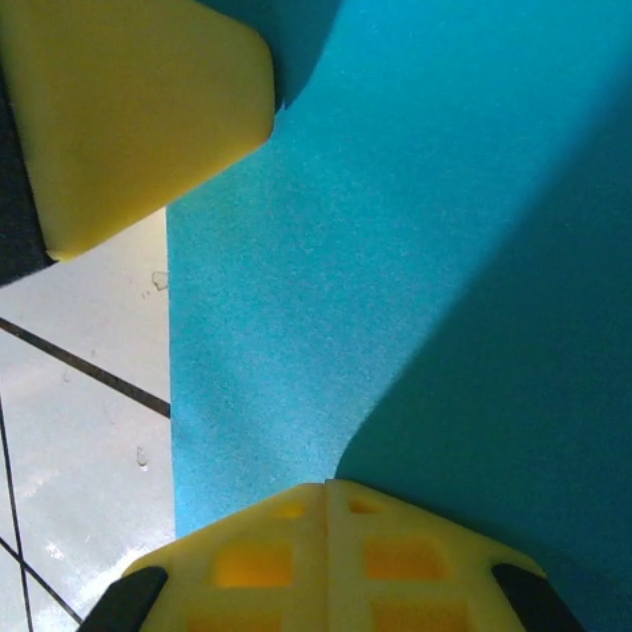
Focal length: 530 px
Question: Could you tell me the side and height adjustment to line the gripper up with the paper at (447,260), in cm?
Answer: right: 1.6, then up: 4.8

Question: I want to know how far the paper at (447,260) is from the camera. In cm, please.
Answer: 7.1

